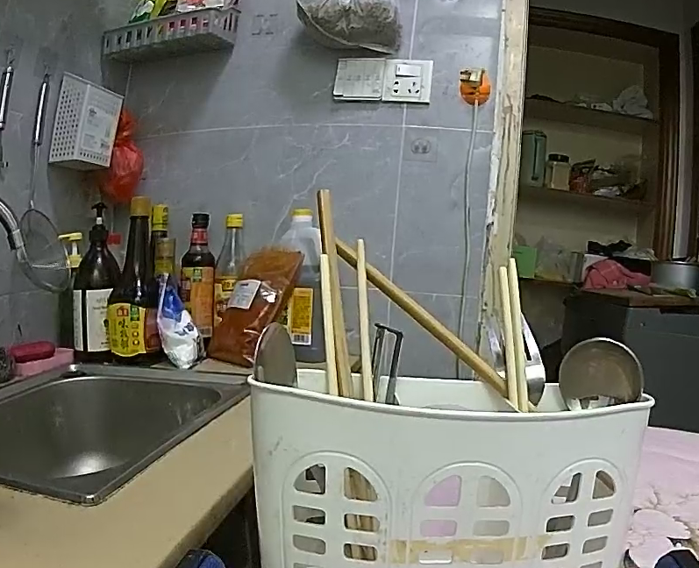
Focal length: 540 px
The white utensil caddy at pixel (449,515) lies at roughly 0.20 meters from the camera.
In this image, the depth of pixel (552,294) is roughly 2.15 meters.
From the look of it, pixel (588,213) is 2.14 meters from the camera.
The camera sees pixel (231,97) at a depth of 1.00 meters.
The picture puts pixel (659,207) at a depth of 1.98 meters.
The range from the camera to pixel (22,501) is 0.34 meters.
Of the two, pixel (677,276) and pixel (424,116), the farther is pixel (677,276).
